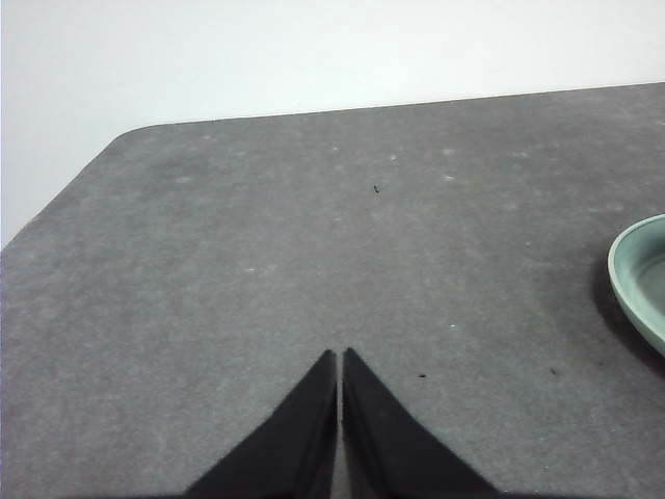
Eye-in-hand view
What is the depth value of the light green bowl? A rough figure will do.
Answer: About 306 millimetres.
